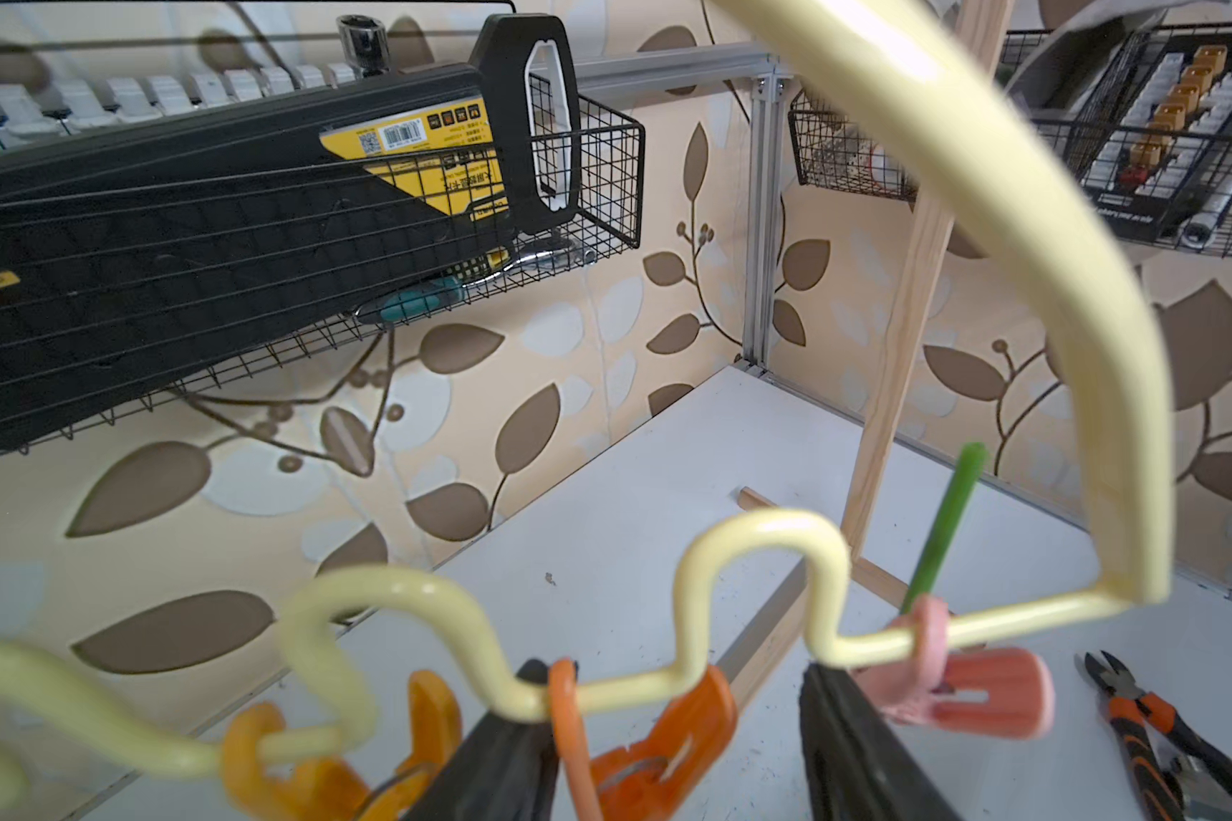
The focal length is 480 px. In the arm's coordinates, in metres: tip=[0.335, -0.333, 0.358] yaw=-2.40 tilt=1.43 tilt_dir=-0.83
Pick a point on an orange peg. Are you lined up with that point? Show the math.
Orange peg: at (660, 736)
Going straight down, the gripper lands at: (684, 683)
Error right in the image ≈ -0.005 m
Error up in the image ≈ -0.004 m
Image right, in the arm's axes = (cos(yaw), sin(yaw)) = (cos(-2.40), sin(-2.40)) = (-0.737, -0.675)
Image up, in the arm's axes = (-sin(yaw), cos(yaw)) = (0.675, -0.737)
Move = error right × image right + error up × image up = -0.005 × (-0.737, -0.675) + (-0.004) × (0.675, -0.737) = (0.001, 0.006) m
Target = tip + move = (0.335, -0.333) + (0.001, 0.006) = (0.336, -0.327) m
Length of the move = √(0.001² + 0.006²) = 0.006 m
Lined up (within 0.02 m)? 0.006 < 0.02, so yes
